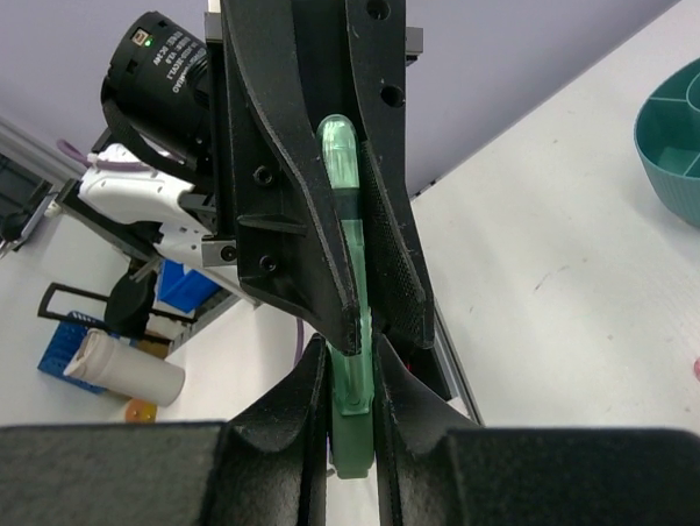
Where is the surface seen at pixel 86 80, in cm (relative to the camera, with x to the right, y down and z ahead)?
(-32.9, -22.7, 57.8)

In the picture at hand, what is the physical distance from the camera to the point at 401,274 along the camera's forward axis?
0.105m

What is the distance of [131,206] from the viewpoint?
0.415 m

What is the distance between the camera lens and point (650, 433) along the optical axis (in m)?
0.033

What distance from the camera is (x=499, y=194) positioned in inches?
23.88

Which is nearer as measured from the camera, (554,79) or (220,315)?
(554,79)

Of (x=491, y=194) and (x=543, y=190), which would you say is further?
(x=491, y=194)

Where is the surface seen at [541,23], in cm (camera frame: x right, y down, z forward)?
(25.9, -32.4, 61.8)

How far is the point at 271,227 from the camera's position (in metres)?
0.129

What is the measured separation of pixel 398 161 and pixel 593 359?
382 millimetres

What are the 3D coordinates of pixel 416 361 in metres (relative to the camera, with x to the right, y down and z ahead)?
(0.079, 0.117, 0.538)

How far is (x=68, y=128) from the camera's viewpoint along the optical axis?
61.0cm

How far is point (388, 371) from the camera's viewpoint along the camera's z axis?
0.343ft

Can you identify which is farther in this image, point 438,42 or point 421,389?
point 438,42

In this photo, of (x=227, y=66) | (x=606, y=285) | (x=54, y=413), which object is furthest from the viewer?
(x=54, y=413)

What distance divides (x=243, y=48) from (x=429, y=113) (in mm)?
593

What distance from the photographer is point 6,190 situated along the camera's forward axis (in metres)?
2.477

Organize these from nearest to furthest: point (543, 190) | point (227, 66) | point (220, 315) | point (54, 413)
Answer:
1. point (227, 66)
2. point (543, 190)
3. point (220, 315)
4. point (54, 413)

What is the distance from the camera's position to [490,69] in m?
0.650

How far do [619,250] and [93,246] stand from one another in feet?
9.666

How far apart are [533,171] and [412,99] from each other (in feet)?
0.664

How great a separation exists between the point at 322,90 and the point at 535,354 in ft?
1.315

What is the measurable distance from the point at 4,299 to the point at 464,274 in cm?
246.7
